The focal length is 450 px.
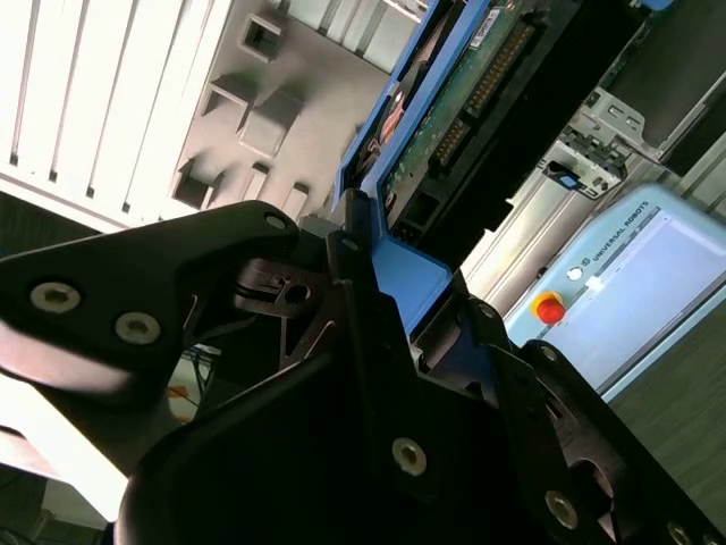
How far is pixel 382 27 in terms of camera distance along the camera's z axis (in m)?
0.416

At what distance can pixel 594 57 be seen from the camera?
11.1 cm

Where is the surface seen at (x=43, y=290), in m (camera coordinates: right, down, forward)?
(-0.048, 0.003, 0.067)

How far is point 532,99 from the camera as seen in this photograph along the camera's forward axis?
0.385ft

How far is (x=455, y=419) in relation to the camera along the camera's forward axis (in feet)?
0.281

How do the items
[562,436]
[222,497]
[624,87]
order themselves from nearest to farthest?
[222,497]
[562,436]
[624,87]

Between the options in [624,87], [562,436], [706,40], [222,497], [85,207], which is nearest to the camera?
[222,497]

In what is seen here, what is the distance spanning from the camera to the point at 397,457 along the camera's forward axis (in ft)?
0.220

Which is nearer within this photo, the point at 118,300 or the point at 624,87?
the point at 118,300

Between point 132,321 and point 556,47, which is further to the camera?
point 556,47

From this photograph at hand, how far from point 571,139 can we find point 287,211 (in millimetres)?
286

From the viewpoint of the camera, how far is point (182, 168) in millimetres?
457

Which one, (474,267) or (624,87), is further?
(474,267)

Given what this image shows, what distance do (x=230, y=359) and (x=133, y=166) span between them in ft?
3.017

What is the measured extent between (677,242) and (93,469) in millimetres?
589

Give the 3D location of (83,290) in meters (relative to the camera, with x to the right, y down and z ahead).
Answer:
(-0.044, 0.003, 0.070)

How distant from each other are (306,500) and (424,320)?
0.087 m

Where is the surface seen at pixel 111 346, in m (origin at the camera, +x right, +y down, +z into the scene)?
(-0.036, 0.011, 0.064)

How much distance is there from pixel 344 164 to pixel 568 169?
21.1 cm

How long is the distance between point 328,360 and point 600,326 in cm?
56.3

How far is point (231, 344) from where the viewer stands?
133.7cm

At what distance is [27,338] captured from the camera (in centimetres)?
6.1

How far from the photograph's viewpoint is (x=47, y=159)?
477 millimetres
